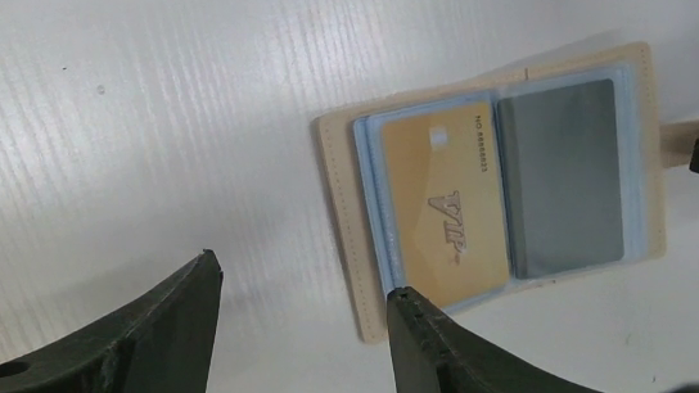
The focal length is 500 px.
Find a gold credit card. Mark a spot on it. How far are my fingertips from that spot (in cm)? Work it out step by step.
Where the fingertips would meet: pixel (300, 298), depth ≈ 14.9 cm
Gold credit card: pixel (440, 154), depth ≈ 21.8 cm
Forward = object depth − fingertip depth = 21.8 − 14.9 = 6.9 cm
Right of the fingertips ≈ 5.7 cm
Down from the fingertips ≈ -5.3 cm
Distance = √(forward² + right² + down²) = √(6.9² + 5.7² + (-5.3)²) = 10.4 cm
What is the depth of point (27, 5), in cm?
17.1
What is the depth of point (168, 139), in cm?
19.1
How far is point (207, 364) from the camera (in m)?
0.14
